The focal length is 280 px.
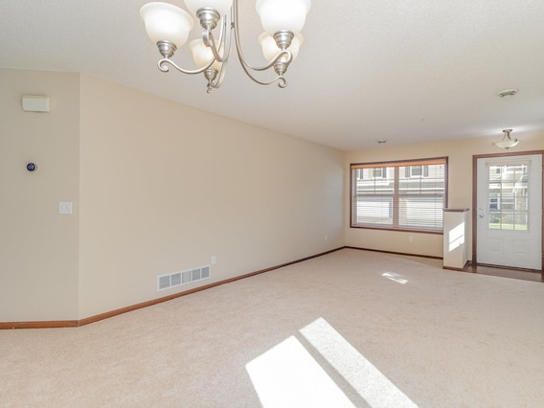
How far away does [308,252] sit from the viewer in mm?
5841

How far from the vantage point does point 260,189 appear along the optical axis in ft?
15.5

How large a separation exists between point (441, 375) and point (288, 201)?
11.8 feet

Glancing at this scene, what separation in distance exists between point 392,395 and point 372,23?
2436mm

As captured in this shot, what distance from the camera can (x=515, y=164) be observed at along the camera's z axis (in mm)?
5180

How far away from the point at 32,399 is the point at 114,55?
8.34 ft

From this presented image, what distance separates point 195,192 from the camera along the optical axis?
3723mm

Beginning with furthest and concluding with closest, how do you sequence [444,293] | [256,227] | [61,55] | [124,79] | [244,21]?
1. [256,227]
2. [444,293]
3. [124,79]
4. [61,55]
5. [244,21]

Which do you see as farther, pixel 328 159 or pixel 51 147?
pixel 328 159

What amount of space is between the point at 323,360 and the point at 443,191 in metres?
5.02

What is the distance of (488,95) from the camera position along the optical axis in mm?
3249

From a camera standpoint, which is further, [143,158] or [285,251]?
[285,251]

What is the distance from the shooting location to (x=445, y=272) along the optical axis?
16.0ft

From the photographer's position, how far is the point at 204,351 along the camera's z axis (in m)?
2.30

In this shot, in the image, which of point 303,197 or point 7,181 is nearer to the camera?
point 7,181

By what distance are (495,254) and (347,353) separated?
4602 millimetres

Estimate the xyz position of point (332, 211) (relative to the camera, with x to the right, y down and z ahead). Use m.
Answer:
(1.38, 0.16, 6.60)

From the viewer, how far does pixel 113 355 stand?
2194 millimetres

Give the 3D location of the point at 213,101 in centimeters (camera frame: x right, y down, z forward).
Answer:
(-72, -125, 343)

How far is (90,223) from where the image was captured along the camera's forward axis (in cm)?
279

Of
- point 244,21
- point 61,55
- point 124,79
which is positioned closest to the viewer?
point 244,21

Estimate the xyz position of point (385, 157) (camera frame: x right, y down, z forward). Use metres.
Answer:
(2.54, -1.05, 6.51)

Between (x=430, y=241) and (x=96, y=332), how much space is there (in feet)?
19.6
